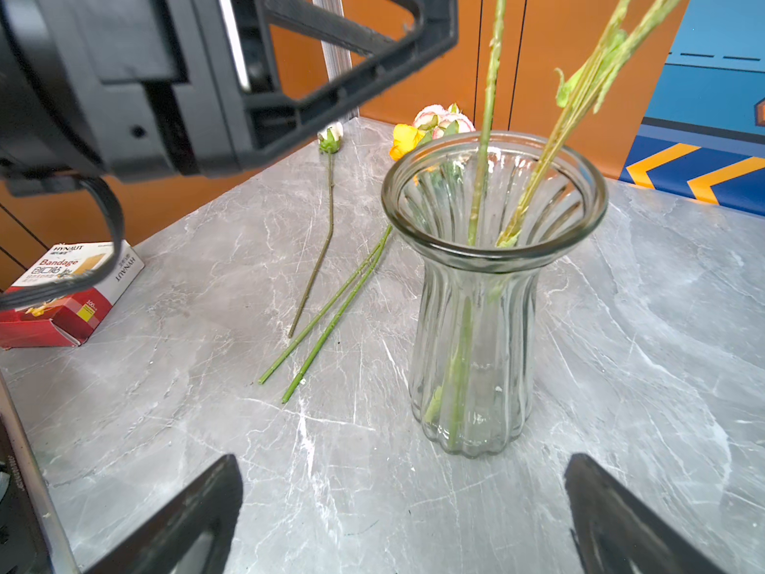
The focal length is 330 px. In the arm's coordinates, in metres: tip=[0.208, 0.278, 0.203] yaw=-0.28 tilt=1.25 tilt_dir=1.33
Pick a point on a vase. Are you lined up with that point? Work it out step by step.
Vase: pixel (470, 378)
Where the gripper would land if lowered vertically: (429, 563)
Offset right in the image ≈ 0.035 m
Offset up in the image ≈ 0.071 m
Image right, in the arm's axes = (cos(yaw), sin(yaw)) = (cos(-0.28), sin(-0.28)) = (0.961, -0.276)
Image up, in the arm's axes = (-sin(yaw), cos(yaw)) = (0.276, 0.961)
Move = offset right × image right + offset up × image up = 0.035 × (0.961, -0.276) + 0.071 × (0.276, 0.961) = (0.053, 0.059) m
Target = tip + move = (0.208, 0.278) + (0.053, 0.059) = (0.261, 0.337) m
Distance to move = √(0.053² + 0.059²) = 0.079 m
Lined up (within 0.02 m)? 0.079 ≥ 0.02, so no
